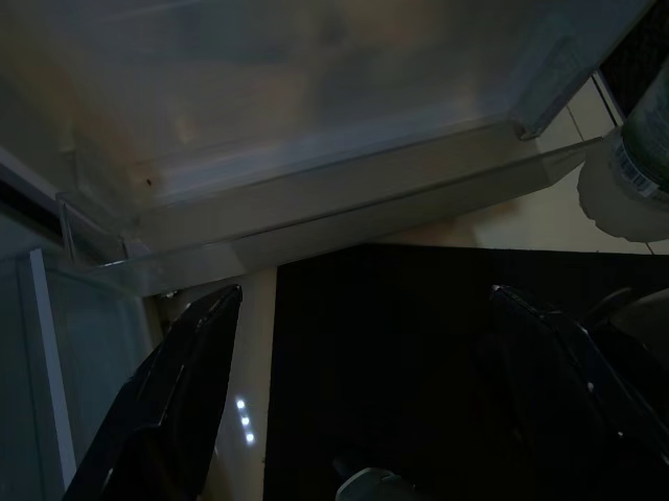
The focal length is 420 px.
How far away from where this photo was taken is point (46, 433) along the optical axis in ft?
1.159

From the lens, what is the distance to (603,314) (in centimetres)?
39.0

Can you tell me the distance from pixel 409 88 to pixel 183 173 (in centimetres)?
22.4

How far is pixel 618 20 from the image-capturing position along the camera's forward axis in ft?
1.014

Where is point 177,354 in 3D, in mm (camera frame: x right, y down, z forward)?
(-30, 19, 77)

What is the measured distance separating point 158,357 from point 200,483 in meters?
0.025

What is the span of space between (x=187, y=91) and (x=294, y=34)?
91 millimetres

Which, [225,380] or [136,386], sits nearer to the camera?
[136,386]

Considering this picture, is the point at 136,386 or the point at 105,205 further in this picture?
the point at 105,205

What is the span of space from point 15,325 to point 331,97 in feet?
1.177

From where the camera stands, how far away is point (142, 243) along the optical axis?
38.0cm

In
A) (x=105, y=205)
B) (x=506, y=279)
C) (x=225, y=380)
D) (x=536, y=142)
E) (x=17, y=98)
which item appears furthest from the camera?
(x=506, y=279)

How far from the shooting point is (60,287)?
40.7 cm

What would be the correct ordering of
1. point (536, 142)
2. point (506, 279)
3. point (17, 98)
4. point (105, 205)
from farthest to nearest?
point (506, 279) → point (536, 142) → point (105, 205) → point (17, 98)

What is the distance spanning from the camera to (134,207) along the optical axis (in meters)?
0.374

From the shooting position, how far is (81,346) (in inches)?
16.35

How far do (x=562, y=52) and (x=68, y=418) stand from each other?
53.5 centimetres

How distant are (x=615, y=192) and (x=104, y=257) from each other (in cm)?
37.5

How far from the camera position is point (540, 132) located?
1.380 ft

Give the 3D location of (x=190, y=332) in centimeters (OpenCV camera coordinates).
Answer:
(-2.9, 1.6, 8.2)

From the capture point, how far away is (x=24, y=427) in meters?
0.354

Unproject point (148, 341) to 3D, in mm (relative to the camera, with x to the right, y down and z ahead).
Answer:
(-263, 126, 576)

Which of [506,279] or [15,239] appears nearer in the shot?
[15,239]
